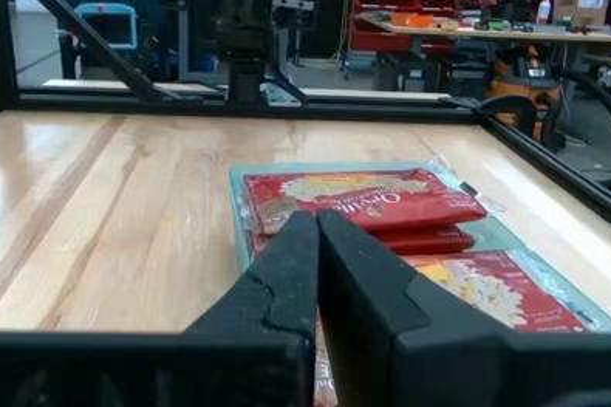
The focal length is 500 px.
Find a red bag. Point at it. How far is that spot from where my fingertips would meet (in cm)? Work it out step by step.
Where the fingertips would meet: at (311, 230), depth ≈ 10.9 cm
Red bag: at (389, 200), depth ≈ 36.5 cm
Forward = object depth - fingertip depth = 36.5 - 10.9 = 25.6 cm
Right of the fingertips ≈ 8.2 cm
Down from the fingertips ≈ 2.2 cm
Straight-line distance = sqrt(forward^2 + right^2 + down^2) = sqrt(25.6^2 + 8.2^2 + 2.2^2) = 27.0 cm
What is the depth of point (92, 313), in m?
0.35
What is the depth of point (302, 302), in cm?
6.5
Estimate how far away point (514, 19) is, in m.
3.44
